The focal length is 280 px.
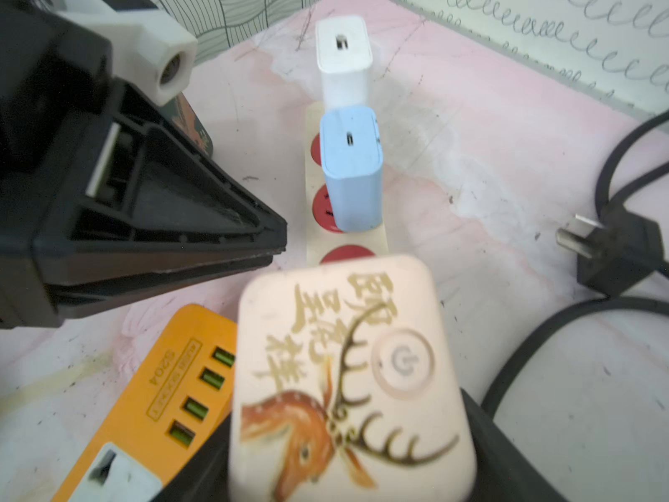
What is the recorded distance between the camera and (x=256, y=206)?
0.130 metres

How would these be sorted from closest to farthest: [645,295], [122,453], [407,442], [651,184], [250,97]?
[407,442] → [122,453] → [645,295] → [651,184] → [250,97]

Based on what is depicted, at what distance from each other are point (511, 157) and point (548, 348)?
0.134m

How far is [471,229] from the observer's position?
18.6 centimetres

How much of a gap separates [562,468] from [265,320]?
0.152 meters

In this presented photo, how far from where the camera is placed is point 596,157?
0.198 meters

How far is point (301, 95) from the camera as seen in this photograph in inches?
10.72

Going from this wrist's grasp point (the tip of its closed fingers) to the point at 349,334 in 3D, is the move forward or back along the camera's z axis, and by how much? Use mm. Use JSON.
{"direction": "back", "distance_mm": 23}

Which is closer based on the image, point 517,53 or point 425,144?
point 425,144

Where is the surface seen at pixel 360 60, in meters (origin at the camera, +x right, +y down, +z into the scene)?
(0.013, -0.085, 0.132)

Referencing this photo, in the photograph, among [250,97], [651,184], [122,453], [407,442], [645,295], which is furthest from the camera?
[250,97]

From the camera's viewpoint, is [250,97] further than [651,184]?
Yes

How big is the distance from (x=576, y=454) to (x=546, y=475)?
0.69 inches

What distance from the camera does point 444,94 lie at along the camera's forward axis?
0.248 m

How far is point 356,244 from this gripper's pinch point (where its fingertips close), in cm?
8.2

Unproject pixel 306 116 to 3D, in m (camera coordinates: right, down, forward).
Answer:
(-0.024, -0.113, 0.253)

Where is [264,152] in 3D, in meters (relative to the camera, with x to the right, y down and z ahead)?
(-0.059, -0.079, 0.244)

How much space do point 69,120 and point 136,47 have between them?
7.1cm

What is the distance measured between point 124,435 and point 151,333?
0.066 metres

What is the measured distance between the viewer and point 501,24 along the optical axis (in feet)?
0.923

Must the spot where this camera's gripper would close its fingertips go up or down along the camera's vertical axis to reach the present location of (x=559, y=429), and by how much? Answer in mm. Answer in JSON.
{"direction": "down", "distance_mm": 32}

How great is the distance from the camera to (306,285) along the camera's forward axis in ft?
0.266

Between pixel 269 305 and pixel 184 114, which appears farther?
pixel 184 114

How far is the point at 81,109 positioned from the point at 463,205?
0.199 meters

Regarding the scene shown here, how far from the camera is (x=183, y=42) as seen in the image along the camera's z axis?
14.2 centimetres

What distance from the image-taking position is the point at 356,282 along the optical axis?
79 millimetres

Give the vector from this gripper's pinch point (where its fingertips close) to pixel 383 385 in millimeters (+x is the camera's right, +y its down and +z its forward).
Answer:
(6, -19, -29)
